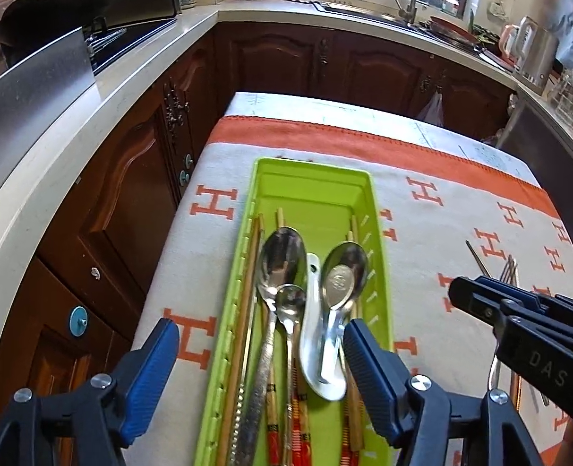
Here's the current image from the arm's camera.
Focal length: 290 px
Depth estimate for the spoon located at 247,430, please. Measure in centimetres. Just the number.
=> 16.6
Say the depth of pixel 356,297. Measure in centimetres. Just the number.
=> 22.7
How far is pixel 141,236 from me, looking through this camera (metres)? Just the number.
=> 0.448
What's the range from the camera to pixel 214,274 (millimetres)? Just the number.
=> 249
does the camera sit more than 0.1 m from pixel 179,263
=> yes
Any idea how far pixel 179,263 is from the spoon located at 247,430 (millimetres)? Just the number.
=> 157
